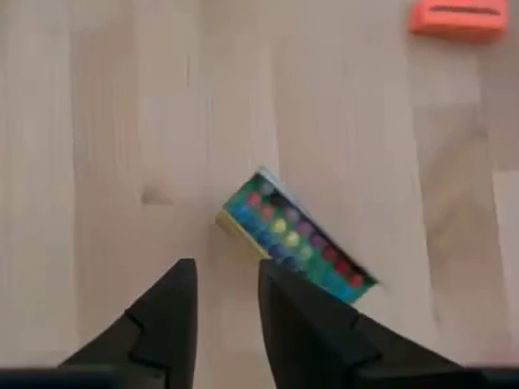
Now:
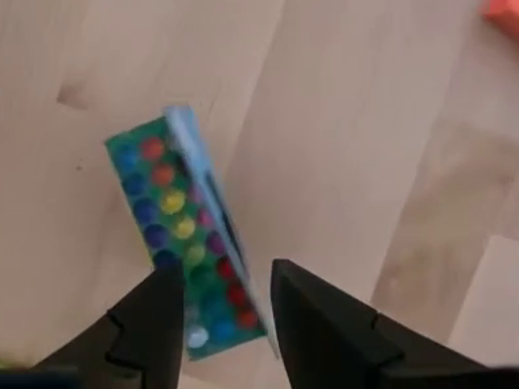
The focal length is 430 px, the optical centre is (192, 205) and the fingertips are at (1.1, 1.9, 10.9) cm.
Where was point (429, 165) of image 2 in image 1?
[423, 144]
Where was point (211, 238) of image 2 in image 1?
[311, 238]
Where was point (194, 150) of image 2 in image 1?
[281, 189]
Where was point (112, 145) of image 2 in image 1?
[229, 206]
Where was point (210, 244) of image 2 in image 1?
[312, 242]
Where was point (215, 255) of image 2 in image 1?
[318, 247]
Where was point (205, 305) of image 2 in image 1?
[326, 278]
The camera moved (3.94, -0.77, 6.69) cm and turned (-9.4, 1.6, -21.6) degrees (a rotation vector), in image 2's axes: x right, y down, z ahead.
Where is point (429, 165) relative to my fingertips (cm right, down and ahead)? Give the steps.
Same point in image 1: (423, 144)
Lens distortion: small
Without the rotation = (423, 144) rotated by (9.4, -1.6, 21.6) degrees = (432, 162)
Shift in x = 432 - 429 = 3 px, too small to triangulate
Estimated depth: about 22.1 cm
Right of the camera = (x - centre x) * depth / focal length = (429 - 192) * 22.1 / 430 = 12.2 cm
Down from the camera = (y - centre y) * depth / focal length = (165 - 205) * 22.1 / 430 = -2.1 cm
From the fingertips = (right, down, depth) - fingertips = (12.2, -2.1, 22.1) - (1.1, 1.9, 10.9) = (11.1, -4.0, 11.2) cm
Between the fingers? no
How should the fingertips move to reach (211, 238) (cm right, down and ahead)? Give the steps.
Same point in image 1: (311, 238)
Lens distortion: small
Without the rotation = (311, 238) rotated by (9.4, -1.6, 21.6) degrees = (290, 208)
Shift in x = 290 - 211 = 79 px
Pixels from centre = 290 - 192 = 98 px
Depth = (focal length * move right - pixels from centre * move ahead) / shift = (430 * 3.94 - 98 * 6.69) / 79 = (1694.2 - 655.62) / 79 = 1038.58 / 79 = 13.1 cm
Right of the camera = (x - centre x) * depth / focal length = (211 - 192) * 13.1 / 430 = 0.6 cm
Down from the camera = (y - centre y) * depth / focal length = (238 - 205) * 13.1 / 430 = 1.0 cm
From the fingertips = (right, down, depth) - fingertips = (0.6, 1.0, 13.1) - (1.1, 1.9, 10.9) = (-0.5, -0.9, 2.2) cm
Between the fingers? no
